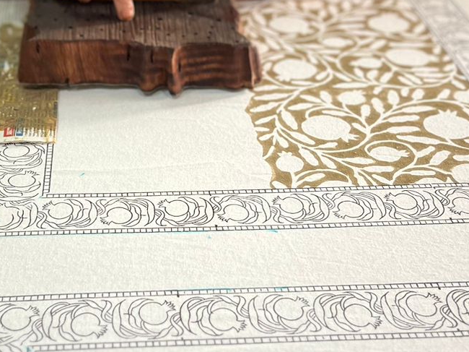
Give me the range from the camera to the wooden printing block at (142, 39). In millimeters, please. 1160 mm.
